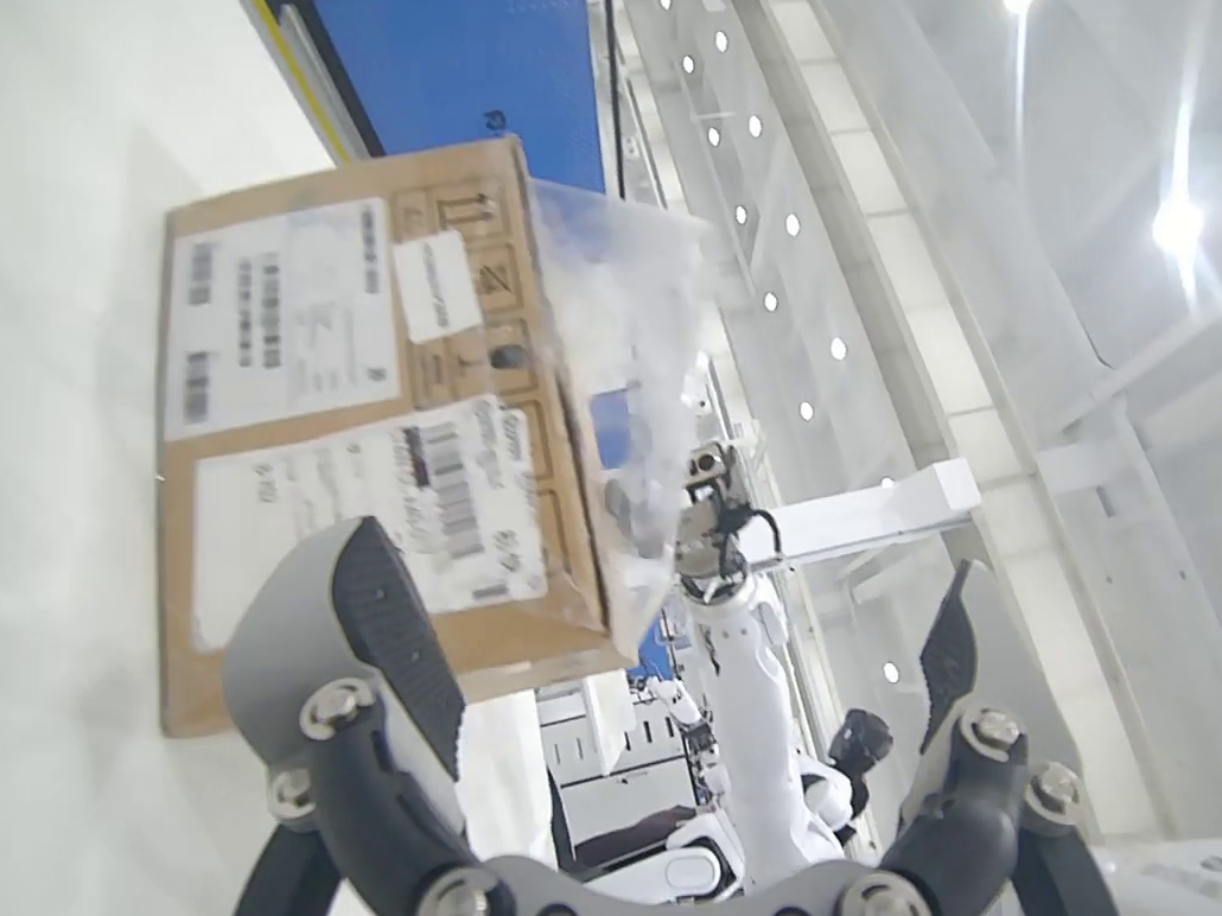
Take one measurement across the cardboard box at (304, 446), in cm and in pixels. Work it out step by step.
True size ≈ 16.1 cm
Opposite edges: (159, 469), (570, 406)
Size in the image = sqrt((570 - 159)^2 + (469 - 406)^2) = 416 px
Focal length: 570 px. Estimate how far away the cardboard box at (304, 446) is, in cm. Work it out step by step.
Distance from the camera = focal length * true size / size in the image = 570 * 16.1 / 416 = 22.1 cm
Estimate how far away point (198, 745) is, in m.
0.207
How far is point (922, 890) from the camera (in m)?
0.063
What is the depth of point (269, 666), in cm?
8.2
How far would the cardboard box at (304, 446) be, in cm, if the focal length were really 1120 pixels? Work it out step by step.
Distance from the camera = focal length * true size / size in the image = 1120 * 16.1 / 416 = 43.3 cm
